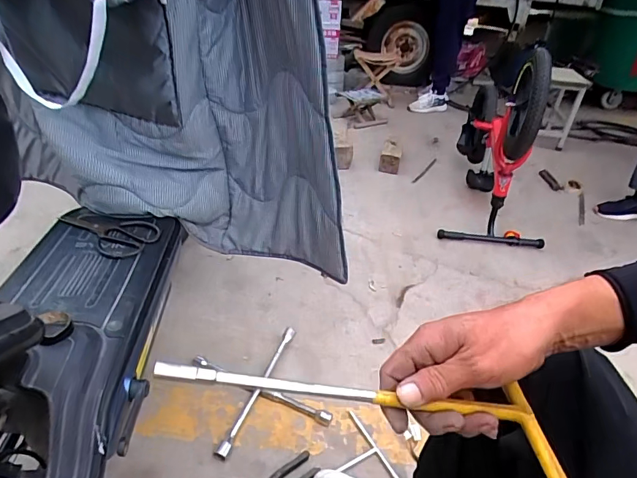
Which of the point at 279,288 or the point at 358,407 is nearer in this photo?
the point at 358,407

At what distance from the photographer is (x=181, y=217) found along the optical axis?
0.930 meters

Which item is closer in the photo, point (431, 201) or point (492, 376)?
point (492, 376)

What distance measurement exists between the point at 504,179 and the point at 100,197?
4.117 ft

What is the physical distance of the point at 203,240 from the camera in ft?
3.245

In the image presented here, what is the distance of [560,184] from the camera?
196.5 cm

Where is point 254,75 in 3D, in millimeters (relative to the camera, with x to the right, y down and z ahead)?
(-120, -305, 806)

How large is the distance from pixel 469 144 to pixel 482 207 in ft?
1.289

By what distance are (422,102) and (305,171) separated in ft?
7.150

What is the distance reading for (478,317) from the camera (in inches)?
12.71

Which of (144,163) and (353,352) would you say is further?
(353,352)

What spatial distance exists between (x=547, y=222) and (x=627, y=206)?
0.339 m

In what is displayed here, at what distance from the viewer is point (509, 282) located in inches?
55.41

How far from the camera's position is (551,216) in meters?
1.743

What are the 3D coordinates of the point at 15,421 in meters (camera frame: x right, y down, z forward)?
(-0.406, 0.245, 0.578)

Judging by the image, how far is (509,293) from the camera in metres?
1.381

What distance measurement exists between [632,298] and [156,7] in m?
0.645

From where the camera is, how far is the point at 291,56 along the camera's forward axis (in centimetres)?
71.6

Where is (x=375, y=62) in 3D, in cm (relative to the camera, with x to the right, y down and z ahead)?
(35.0, -107.6, 263.8)

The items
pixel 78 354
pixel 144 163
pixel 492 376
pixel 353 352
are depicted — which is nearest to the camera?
pixel 492 376

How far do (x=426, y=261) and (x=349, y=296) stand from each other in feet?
1.128

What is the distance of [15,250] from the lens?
1.211m

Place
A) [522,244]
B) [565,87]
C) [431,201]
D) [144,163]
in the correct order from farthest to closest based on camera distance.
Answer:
[565,87], [431,201], [522,244], [144,163]
